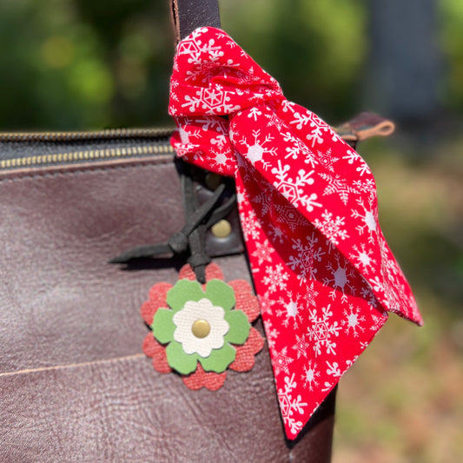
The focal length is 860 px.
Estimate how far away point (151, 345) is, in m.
0.531
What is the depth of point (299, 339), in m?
0.522
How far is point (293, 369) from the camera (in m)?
0.521
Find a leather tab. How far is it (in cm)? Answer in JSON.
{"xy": [365, 128], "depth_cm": 56.7}
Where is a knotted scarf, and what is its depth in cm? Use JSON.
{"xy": [291, 219], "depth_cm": 51.2}
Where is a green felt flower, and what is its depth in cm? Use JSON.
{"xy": [201, 326], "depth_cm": 53.3}
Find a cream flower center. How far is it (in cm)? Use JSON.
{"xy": [200, 327], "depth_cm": 53.3}
